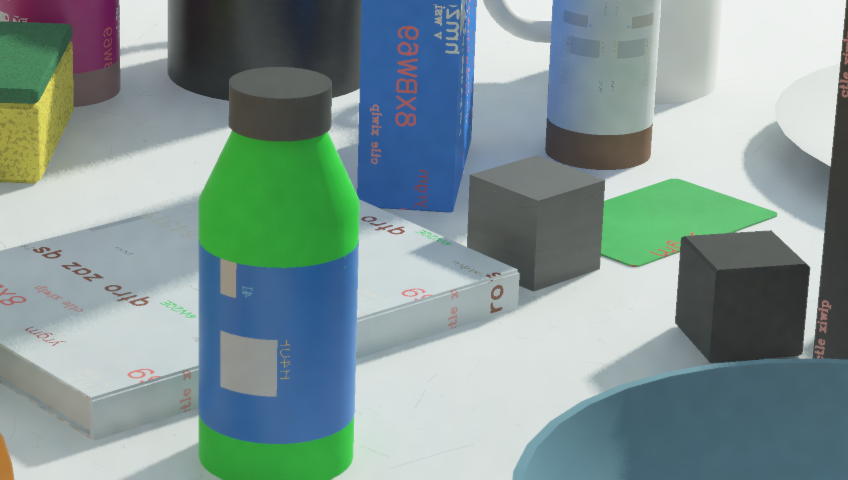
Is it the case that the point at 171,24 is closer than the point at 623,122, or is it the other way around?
the point at 623,122

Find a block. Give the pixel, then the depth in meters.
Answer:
[537, 219], 0.913 meters

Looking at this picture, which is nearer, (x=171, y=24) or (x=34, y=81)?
(x=34, y=81)

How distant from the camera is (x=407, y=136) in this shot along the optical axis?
3.232 feet

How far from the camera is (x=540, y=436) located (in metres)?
0.703

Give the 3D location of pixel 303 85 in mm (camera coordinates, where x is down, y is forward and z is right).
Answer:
(-45, 748, -35)

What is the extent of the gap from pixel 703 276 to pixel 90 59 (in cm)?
34.1

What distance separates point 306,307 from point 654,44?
0.330 meters

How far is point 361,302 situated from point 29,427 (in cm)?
12.7

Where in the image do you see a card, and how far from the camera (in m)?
[668, 218], 0.995 m

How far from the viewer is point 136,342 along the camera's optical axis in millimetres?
834

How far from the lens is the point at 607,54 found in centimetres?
102.9

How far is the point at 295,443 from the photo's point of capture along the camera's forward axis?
0.767 meters

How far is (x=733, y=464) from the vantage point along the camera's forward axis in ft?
2.442

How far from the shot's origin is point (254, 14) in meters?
1.099

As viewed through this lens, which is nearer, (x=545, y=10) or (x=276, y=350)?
(x=276, y=350)

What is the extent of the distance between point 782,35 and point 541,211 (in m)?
0.358

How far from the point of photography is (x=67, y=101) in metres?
1.072

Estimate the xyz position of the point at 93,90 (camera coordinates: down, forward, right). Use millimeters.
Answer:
(-64, 1103, -141)
